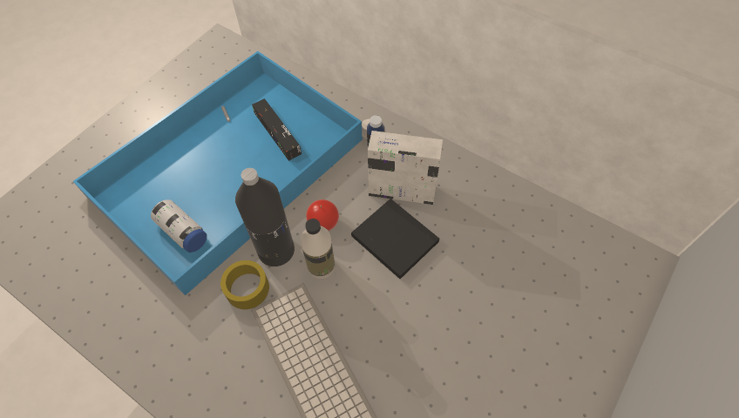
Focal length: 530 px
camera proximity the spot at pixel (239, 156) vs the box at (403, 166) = The box at (403, 166)
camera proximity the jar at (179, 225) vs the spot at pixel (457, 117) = The jar at (179, 225)
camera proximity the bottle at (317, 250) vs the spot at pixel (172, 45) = The bottle at (317, 250)
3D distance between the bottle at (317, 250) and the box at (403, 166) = 0.3 m
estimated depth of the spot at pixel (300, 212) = 1.3 m
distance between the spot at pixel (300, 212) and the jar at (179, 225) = 0.3 m
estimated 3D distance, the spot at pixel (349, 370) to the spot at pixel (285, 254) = 0.3 m
